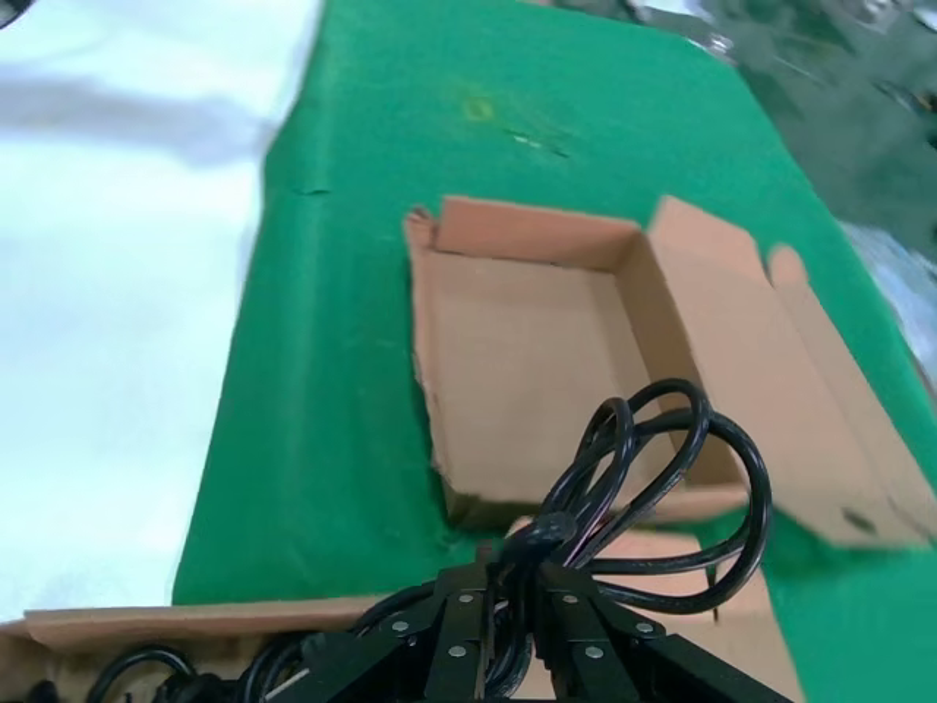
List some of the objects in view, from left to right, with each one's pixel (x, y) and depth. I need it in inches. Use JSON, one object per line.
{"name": "open cardboard box", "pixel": [69, 649], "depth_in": 10.5}
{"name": "white sheet", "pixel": [135, 138], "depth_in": 19.4}
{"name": "open cardboard box", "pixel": [526, 320], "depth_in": 18.5}

